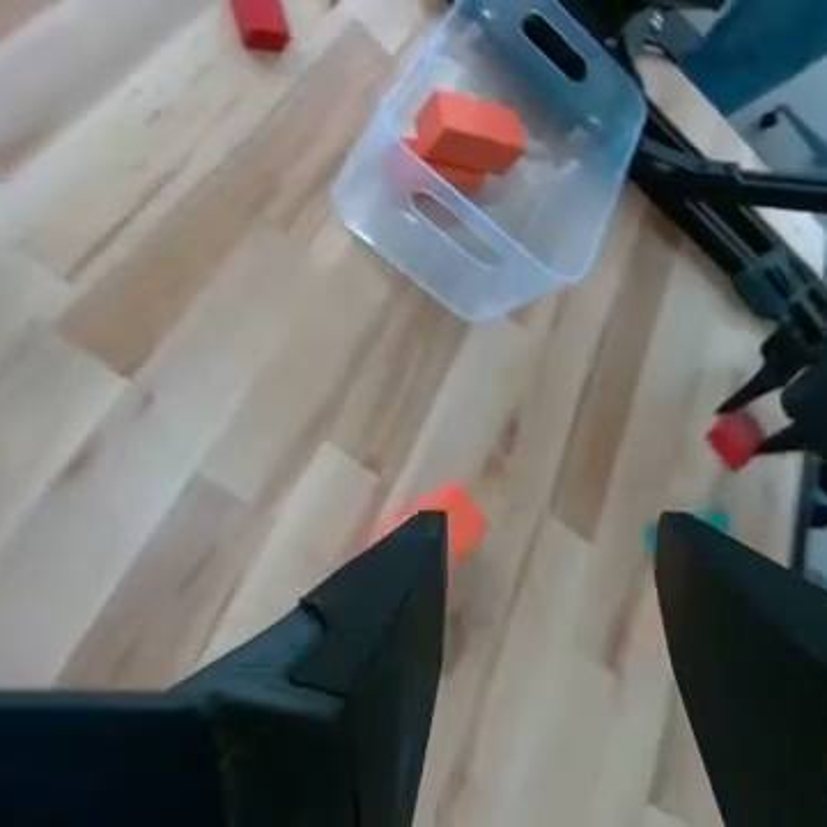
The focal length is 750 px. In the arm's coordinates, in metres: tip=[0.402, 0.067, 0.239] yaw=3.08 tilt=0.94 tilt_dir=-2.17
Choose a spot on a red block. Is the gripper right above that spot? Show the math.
Red block: pixel (258, 37)
Going straight down, the gripper lands at: (165, 676)
Error right in the image ≈ -0.015 m (measured in the arm's xy plane; from this camera angle, the point appears right of the landing spot)
Error up in the image ≈ 0.339 m
Image right, in the arm's axes = (cos(yaw), sin(yaw)) = (cos(3.08), sin(3.08)) = (-0.998, 0.062)
Image up, in the arm's axes = (-sin(yaw), cos(yaw)) = (-0.062, -0.998)
Move = error right × image right + error up × image up = -0.015 × (-0.998, 0.062) + 0.339 × (-0.062, -0.998) = (-0.006, -0.339) m
Goal = tip + move = (0.402, 0.067) + (-0.006, -0.339) = (0.396, -0.272) m
Distance to move = √((-0.006)² + (-0.339)²) = 0.339 m
Lined up (within 0.02 m)? 0.339 ≥ 0.02, so no
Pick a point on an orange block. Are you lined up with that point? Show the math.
Orange block: pixel (474, 136)
Going straight down, the gripper lands at: (165, 676)
Error right in the image ≈ 0.108 m
Error up in the image ≈ 0.303 m
Image right, in the arm's axes = (cos(yaw), sin(yaw)) = (cos(3.08), sin(3.08)) = (-0.998, 0.062)
Image up, in the arm's axes = (-sin(yaw), cos(yaw)) = (-0.062, -0.998)
Move = error right × image right + error up × image up = 0.108 × (-0.998, 0.062) + 0.303 × (-0.062, -0.998) = (-0.127, -0.296) m
Goal = tip + move = (0.402, 0.067) + (-0.127, -0.296) = (0.275, -0.229) m
Distance to move = √((-0.127)² + (-0.296)²) = 0.322 m
Lined up (within 0.02 m)? 0.322 ≥ 0.02, so no
